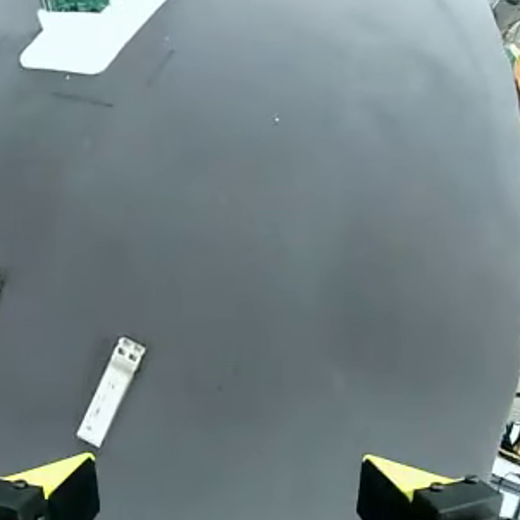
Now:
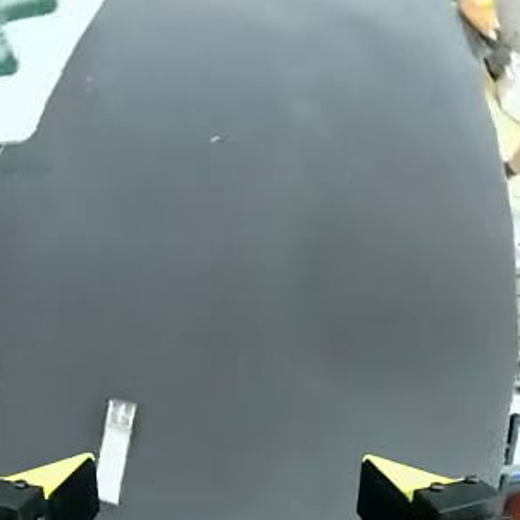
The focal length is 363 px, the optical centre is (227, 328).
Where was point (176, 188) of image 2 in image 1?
[229, 155]
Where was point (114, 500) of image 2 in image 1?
[95, 440]
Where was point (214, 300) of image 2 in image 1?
[243, 264]
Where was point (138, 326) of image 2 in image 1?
[164, 271]
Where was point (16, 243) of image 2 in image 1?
[60, 166]
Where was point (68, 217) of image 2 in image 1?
[119, 155]
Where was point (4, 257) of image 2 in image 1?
[44, 176]
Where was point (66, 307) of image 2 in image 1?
[96, 236]
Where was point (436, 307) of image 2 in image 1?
[443, 326]
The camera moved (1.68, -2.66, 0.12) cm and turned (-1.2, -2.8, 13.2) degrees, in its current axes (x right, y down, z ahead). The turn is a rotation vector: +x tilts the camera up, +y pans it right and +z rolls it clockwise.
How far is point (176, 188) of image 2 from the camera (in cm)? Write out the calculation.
Same point in image 1: (229, 155)
Lens distortion: too large to triangulate
Estimated depth ≈ 20.3 cm
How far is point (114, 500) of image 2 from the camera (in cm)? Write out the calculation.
Same point in image 1: (95, 440)
Lens distortion: too large to triangulate
Estimated depth ≈ 17.8 cm
